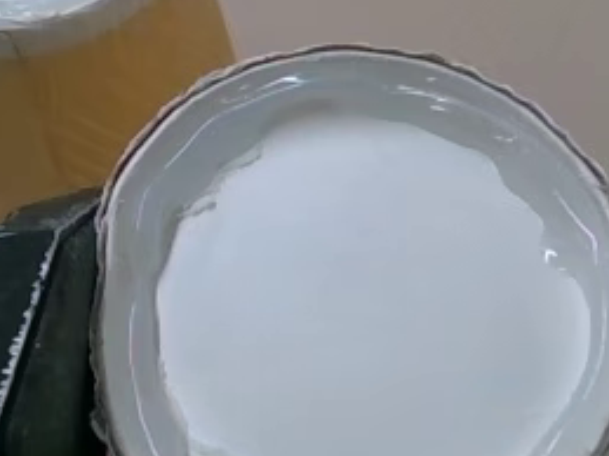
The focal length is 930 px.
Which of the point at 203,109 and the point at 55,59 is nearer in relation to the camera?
the point at 203,109

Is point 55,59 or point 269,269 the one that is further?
point 55,59

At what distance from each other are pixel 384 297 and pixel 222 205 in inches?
0.71

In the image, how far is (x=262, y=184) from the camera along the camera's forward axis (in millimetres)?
91

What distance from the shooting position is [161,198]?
89 millimetres

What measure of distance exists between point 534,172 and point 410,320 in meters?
0.02

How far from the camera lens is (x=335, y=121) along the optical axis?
94mm

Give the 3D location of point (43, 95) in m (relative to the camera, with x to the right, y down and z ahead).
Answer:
(-0.039, -0.020, 0.136)

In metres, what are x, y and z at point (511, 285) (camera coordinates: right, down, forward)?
(0.019, 0.005, 0.085)

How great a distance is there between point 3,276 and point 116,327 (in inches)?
0.47

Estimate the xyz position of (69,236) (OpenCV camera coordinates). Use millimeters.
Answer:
(-21, 1, 83)

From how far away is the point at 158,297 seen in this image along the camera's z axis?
8.5cm

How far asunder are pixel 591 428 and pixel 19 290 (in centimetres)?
4.7

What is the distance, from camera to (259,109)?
9.3 centimetres

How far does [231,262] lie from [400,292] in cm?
1.6

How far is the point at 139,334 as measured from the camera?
0.08 meters

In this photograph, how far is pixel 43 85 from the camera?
13.5cm

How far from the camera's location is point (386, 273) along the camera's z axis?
3.41 inches

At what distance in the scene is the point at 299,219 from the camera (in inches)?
3.52
